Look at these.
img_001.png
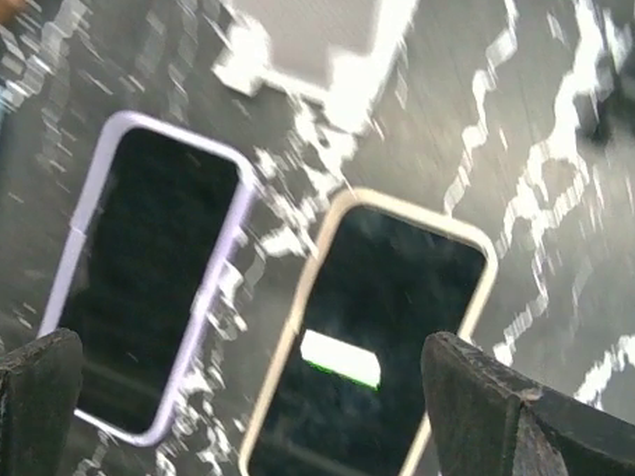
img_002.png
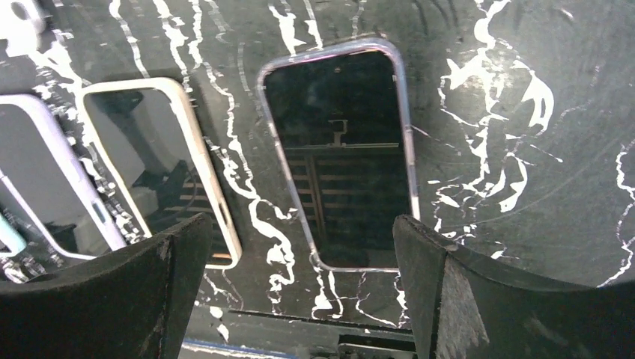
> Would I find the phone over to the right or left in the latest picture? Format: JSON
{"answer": "left"}
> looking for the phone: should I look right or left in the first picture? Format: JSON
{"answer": "left"}
